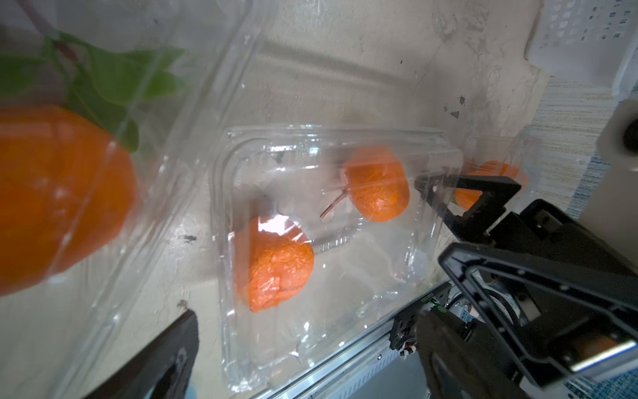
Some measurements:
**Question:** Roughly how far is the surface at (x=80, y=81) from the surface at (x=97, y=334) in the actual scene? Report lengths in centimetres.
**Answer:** 12.3 cm.

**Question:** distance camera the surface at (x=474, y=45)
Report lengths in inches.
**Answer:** 10.2 in.

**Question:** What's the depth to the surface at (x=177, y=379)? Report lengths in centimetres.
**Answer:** 7.7 cm.

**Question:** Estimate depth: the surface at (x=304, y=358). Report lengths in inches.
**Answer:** 9.9 in.

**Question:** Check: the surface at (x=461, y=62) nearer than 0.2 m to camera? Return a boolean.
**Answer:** False

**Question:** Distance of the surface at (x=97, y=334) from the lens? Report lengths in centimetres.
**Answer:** 12.4 cm.

